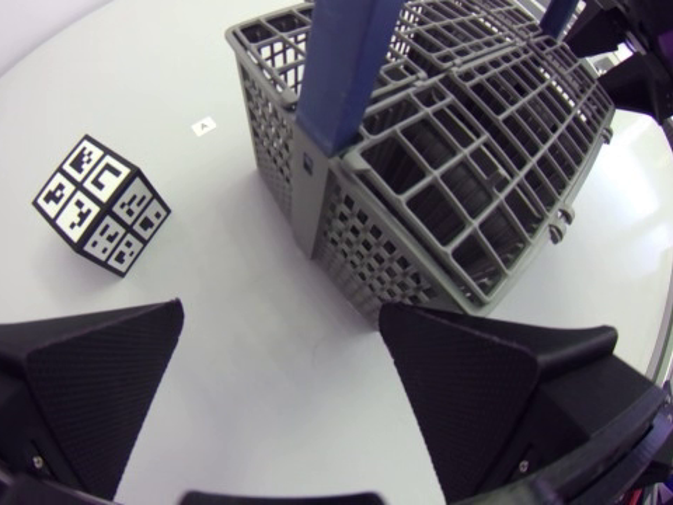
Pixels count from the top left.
Operator: The cube @ (101, 201) is it farther from camera than the spot at pixel (196, 142)?
Robot: Nope
Operator: Camera distance of the spot at pixel (316, 257)? I need it in inches.
Robot: 8
Operator: nearer the camera? the spot at pixel (443, 358) or the spot at pixel (254, 474)
Robot: spot at pixel (443, 358)
Operator: How much distance separates the camera from the spot at pixel (502, 268)? I need it in inches.
Robot: 3
Operator: Work out how far the spot at pixel (318, 198) is from the camera's viewpoint. I need it in inches.
Robot: 5
Operator: Estimate the camera's range to the spot at pixel (349, 241). I need it in inches.
Robot: 5
Operator: How far off is the spot at pixel (349, 241) from the cube @ (101, 201)? I need it in inches.
Robot: 5
